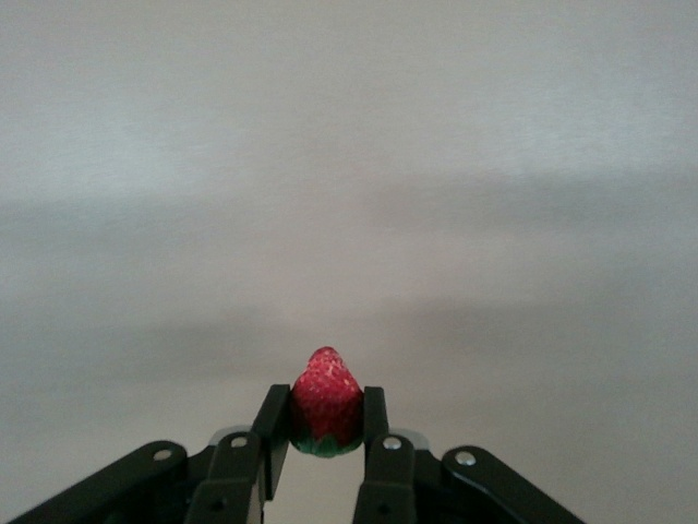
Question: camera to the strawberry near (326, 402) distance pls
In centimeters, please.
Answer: Roughly 14.3 centimeters.

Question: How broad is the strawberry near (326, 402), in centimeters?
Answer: Roughly 2.6 centimeters.

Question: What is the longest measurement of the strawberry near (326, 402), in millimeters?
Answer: Roughly 38 millimeters.

